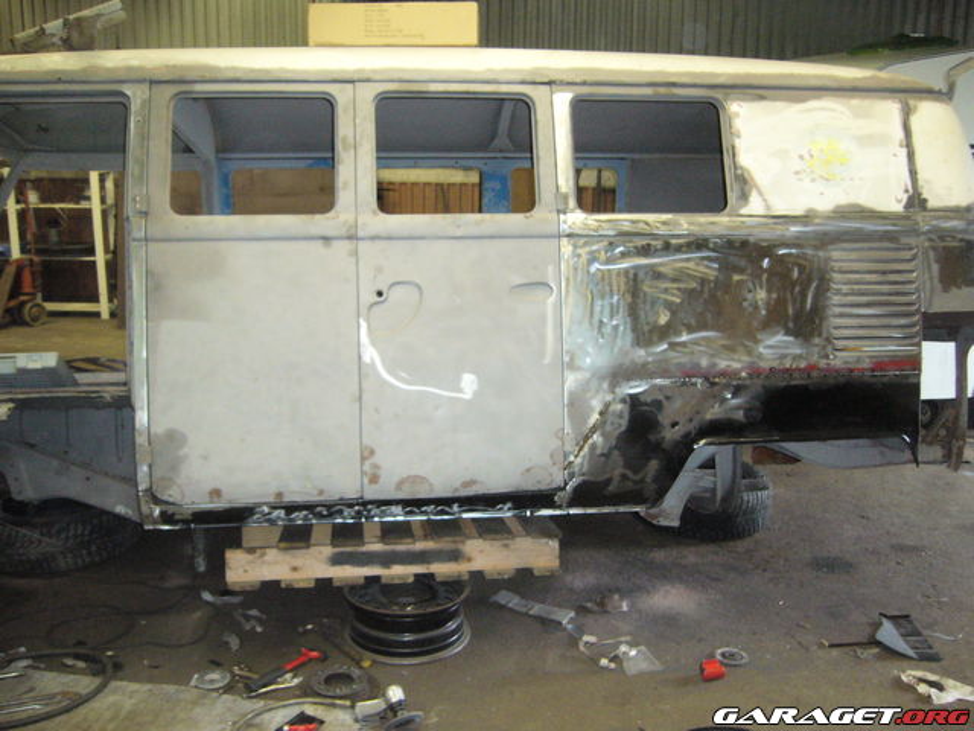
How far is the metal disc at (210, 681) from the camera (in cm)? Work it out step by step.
Edges: (190, 680), (231, 680)
True span across the line of sight ≈ 12.0 cm
Apparent span = 231 - 190 = 41 px
Focal length ≈ 990 px
Depth = focal length * true span / apparent span = 990 * 12.0 / 41 = 289.8 cm
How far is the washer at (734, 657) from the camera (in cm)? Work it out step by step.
Edges: (715, 656), (748, 657)
True span across the line of sight ≈ 10.0 cm
Apparent span = sqrt((748 - 715)^2 + (657 - 656)^2) = 33 px
Depth = focal length * true span / apparent span = 990 * 10.0 / 33 = 300.0 cm
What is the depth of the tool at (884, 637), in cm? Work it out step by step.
Edges: (823, 643), (941, 659)
True span across the line of sight ≈ 37.2 cm
Apparent span = sqrt((941 - 823)^2 + (659 - 643)^2) = 119 px
Depth = focal length * true span / apparent span = 990 * 37.2 / 119 = 309.5 cm
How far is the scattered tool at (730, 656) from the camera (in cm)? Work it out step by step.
Edges: (714, 656), (748, 656)
True span across the line of sight ≈ 10.3 cm
Apparent span = 748 - 714 = 34 px
Depth = focal length * true span / apparent span = 990 * 10.3 / 34 = 299.9 cm
